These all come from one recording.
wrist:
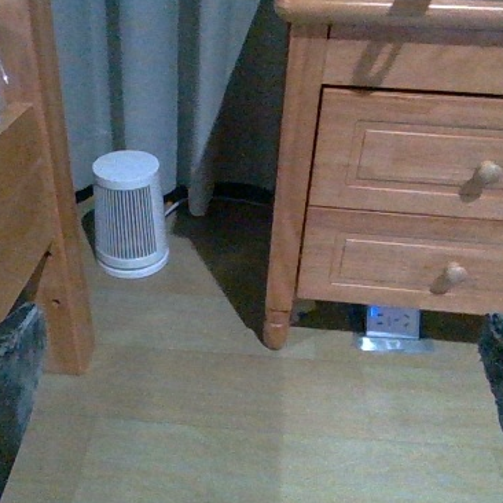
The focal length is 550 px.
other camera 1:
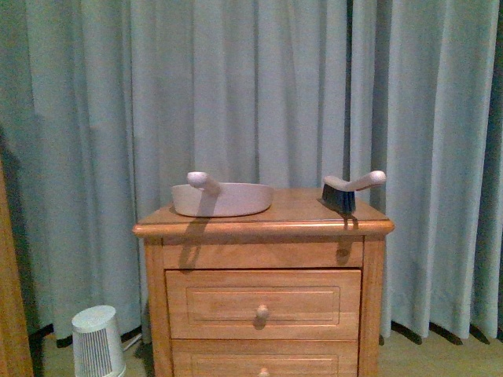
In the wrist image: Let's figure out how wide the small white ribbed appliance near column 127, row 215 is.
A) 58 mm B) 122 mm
B) 122 mm
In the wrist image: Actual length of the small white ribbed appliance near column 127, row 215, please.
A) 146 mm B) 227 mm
B) 227 mm
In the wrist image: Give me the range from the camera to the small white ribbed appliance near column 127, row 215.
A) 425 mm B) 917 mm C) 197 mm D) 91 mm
B) 917 mm
